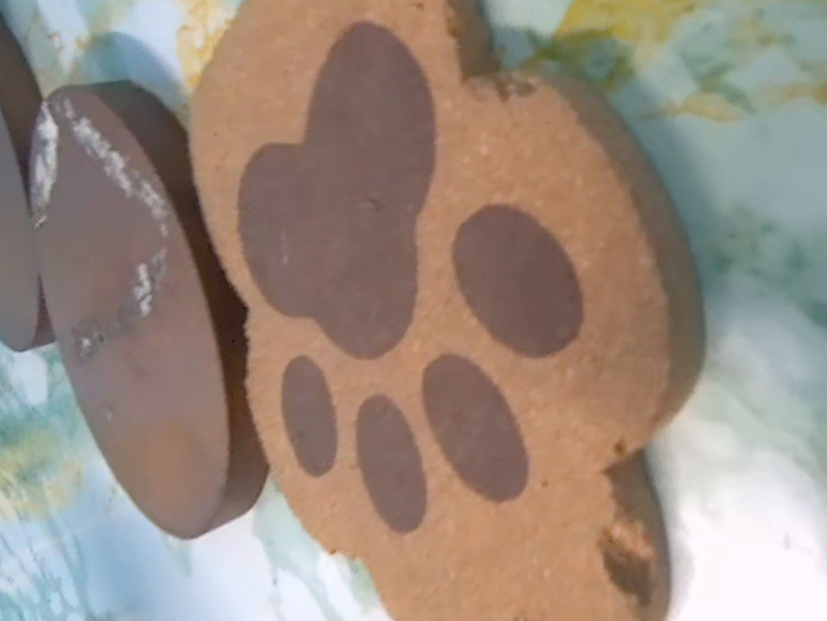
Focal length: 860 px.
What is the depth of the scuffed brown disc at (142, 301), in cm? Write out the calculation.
True span ≈ 10.4 cm
Opposite edges: (70, 87), (217, 525)
Apparent span = √((217 - 70)² + (525 - 87)²) = 462 px
Distance = focal length × true span / apparent span = 860 × 10.4 / 462 = 19.4 cm
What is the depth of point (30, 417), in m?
0.348
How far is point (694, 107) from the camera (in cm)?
10.2
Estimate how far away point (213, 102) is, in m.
0.168
